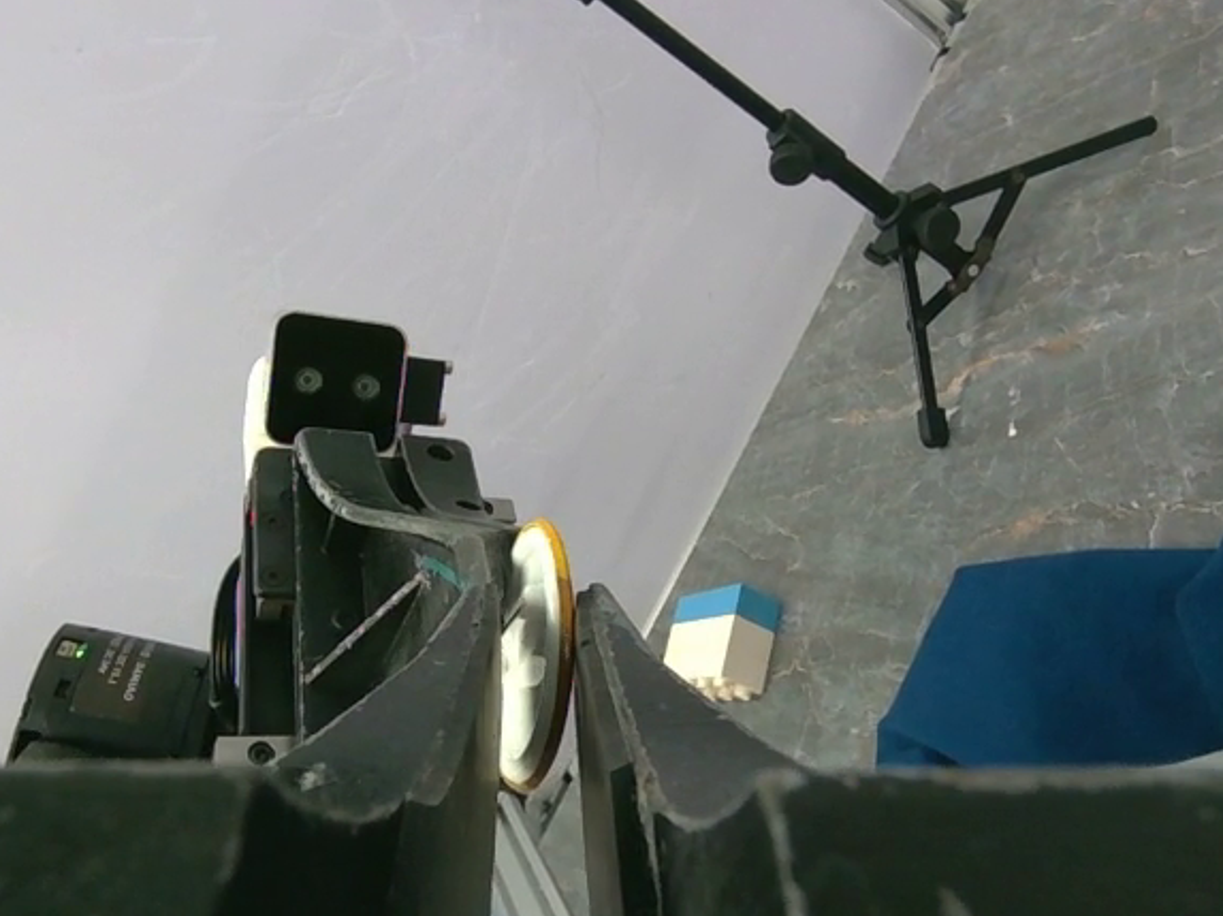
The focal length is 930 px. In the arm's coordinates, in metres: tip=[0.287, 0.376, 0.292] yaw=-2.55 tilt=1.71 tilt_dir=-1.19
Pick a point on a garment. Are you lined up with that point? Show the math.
Garment: pixel (1147, 656)
Going straight down, the gripper lands at: (538, 602)
Gap right in the picture ≈ 0.008 m
Gap up in the picture ≈ 0.119 m, after correcting for the viewing angle (in raw pixels, the point is below the landing spot)
Picture right, in the arm's axes = (cos(yaw), sin(yaw)) = (cos(-2.55), sin(-2.55)) = (-0.830, -0.558)
Picture up, in the arm's axes = (-sin(yaw), cos(yaw)) = (0.558, -0.830)
Move = gap right × picture right + gap up × picture up = 0.008 × (-0.830, -0.558) + 0.119 × (0.558, -0.830) = (0.060, -0.103) m
Target = tip + move = (0.287, 0.376) + (0.060, -0.103) = (0.347, 0.273) m
Distance to move = √(0.060² + (-0.103)²) = 0.119 m
Lined up (within 0.02 m)? 0.119 ≥ 0.02, so no
